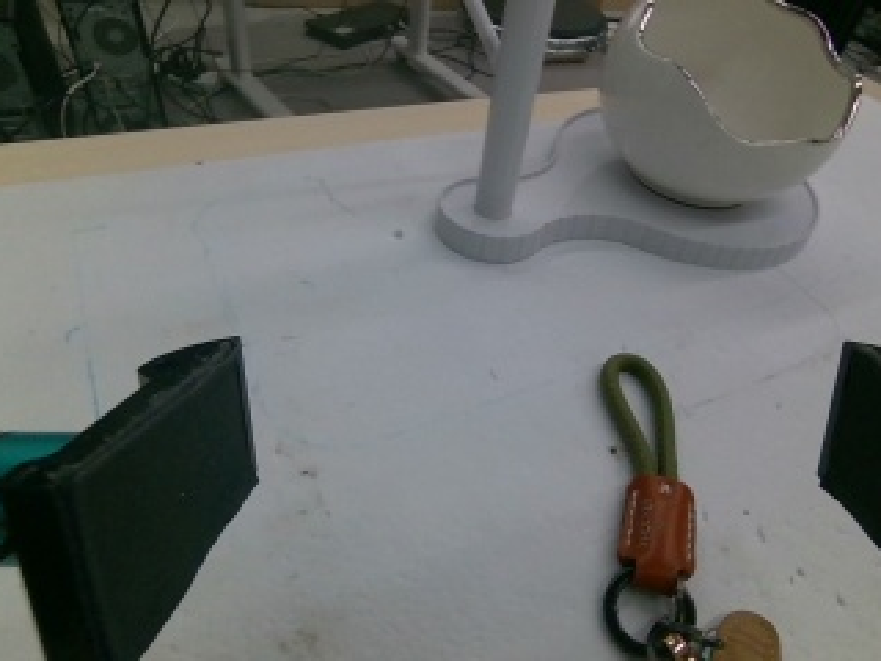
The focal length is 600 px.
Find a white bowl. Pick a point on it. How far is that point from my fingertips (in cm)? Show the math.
Where the fingertips would meet: pixel (527, 370), depth ≈ 11.4 cm
White bowl: pixel (730, 89), depth ≈ 37.0 cm
Ahead = object depth − fingertip depth = 37.0 − 11.4 = 25.6 cm
Right of the fingertips ≈ 14.9 cm
Down from the fingertips ≈ -15.7 cm
Straight-line distance = √(ahead² + right² + down²) = √(25.6² + 14.9² + (-15.7)²) = 33.5 cm
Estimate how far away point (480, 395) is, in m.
0.243
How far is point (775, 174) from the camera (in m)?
0.304
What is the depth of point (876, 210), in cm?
40.4
